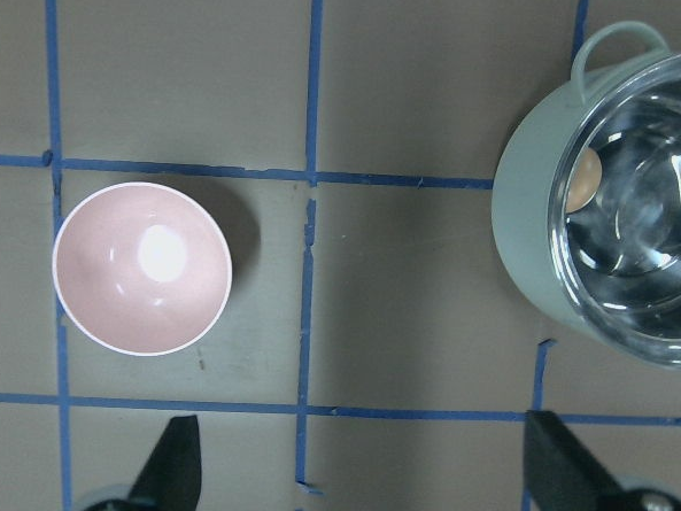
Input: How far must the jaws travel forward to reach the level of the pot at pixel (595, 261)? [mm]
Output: That'd be 327 millimeters.
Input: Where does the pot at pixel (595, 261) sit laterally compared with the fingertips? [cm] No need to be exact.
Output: Maybe 24 centimeters to the right.
